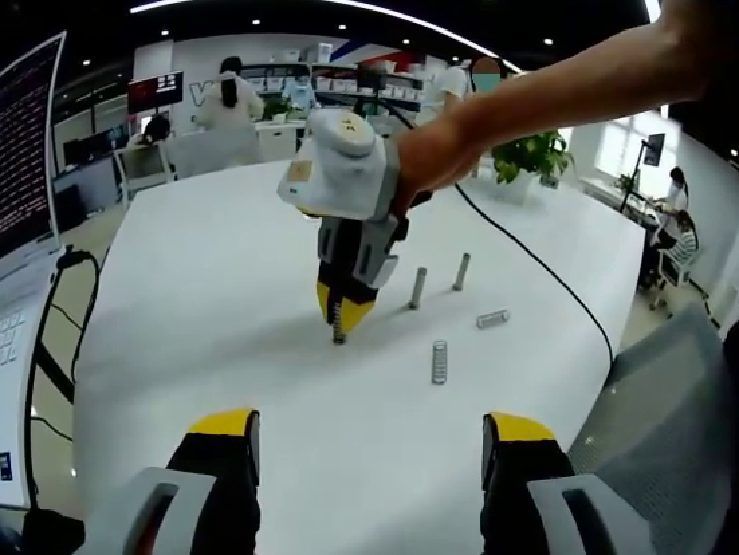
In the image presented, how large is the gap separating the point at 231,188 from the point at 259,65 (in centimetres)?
517.2

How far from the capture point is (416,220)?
606 mm

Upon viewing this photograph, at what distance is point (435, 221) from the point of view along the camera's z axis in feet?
2.003

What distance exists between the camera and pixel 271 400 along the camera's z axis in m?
0.236

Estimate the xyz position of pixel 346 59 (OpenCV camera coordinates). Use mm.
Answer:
(-515, -4586, 4664)

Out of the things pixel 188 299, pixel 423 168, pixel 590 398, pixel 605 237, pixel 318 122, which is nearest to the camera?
pixel 318 122

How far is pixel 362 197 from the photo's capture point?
0.190 meters

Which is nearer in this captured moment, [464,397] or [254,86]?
[464,397]

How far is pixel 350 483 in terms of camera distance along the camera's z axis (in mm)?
180

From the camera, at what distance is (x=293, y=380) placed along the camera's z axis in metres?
0.258

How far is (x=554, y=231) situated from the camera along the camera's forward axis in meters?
0.687

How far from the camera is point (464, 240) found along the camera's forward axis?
0.550 meters

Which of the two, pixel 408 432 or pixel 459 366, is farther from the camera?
pixel 459 366

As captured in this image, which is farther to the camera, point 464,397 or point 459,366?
point 459,366

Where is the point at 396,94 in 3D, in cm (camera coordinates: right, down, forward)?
(51.7, -374.4, 491.0)

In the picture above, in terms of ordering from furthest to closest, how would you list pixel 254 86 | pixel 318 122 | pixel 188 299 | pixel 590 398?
1. pixel 254 86
2. pixel 188 299
3. pixel 590 398
4. pixel 318 122

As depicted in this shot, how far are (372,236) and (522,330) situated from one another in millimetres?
255

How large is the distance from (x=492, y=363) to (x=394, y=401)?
4.96 inches

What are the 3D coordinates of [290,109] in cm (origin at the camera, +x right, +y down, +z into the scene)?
(-103.8, -218.9, 312.3)

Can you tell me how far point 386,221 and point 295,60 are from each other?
5.883 metres

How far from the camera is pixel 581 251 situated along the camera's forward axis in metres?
0.600

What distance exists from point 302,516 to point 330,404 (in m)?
0.110

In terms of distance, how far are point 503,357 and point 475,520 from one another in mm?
195
